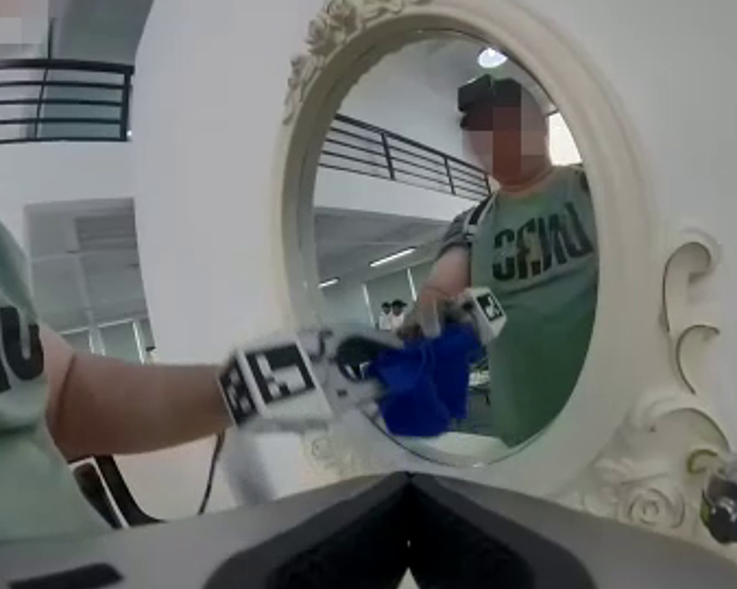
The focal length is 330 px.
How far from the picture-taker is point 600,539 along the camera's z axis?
52 mm

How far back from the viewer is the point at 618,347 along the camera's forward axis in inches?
8.02

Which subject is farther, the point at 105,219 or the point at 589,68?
the point at 105,219

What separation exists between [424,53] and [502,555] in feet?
1.470

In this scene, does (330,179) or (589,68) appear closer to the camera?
(589,68)

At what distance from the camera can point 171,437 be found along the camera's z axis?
12.96 inches

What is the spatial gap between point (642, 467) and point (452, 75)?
16.85 inches

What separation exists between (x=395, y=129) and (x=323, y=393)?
1.062 ft

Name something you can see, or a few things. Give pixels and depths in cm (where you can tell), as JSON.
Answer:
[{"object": "mirror", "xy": [539, 284]}, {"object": "cloth", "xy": [426, 378], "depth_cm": 32.8}]

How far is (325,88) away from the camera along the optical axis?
0.426 metres

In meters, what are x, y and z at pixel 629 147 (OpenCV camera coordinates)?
(0.183, -0.110, 0.185)

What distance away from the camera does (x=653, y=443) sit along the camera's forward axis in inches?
7.47

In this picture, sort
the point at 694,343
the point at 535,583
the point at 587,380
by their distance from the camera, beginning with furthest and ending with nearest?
the point at 587,380 > the point at 694,343 > the point at 535,583

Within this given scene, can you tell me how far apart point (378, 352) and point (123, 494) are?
0.658 metres

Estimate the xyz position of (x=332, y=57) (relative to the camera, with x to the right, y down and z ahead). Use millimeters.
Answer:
(-53, -311, 390)

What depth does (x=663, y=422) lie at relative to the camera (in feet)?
0.598

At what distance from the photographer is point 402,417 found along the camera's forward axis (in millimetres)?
341

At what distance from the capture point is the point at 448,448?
37.7cm
